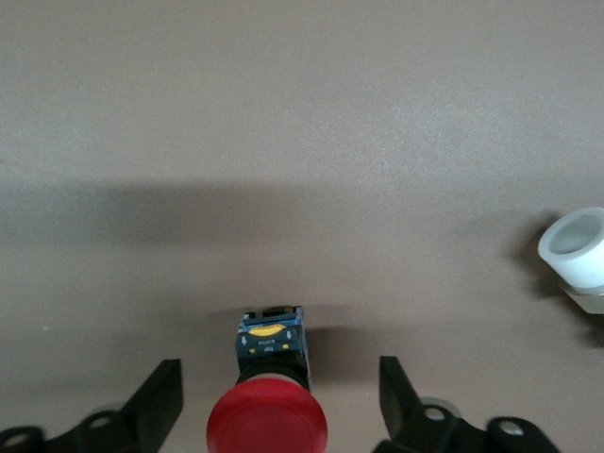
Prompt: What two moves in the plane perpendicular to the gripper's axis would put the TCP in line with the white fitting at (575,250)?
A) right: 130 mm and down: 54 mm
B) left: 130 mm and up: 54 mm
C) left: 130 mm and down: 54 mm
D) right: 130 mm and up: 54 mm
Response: D)

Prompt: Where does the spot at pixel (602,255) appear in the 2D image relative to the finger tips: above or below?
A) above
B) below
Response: A)

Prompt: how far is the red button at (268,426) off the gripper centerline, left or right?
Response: left: 1 mm

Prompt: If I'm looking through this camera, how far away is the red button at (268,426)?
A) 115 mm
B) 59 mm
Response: A)

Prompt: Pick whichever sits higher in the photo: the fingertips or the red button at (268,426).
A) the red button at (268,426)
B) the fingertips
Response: B)

